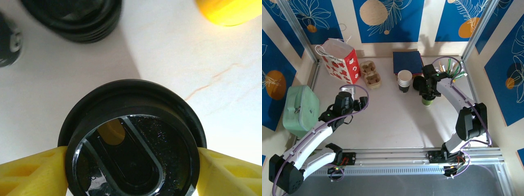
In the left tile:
fingertips → the takeout coffee at (133, 123): 24 millimeters.
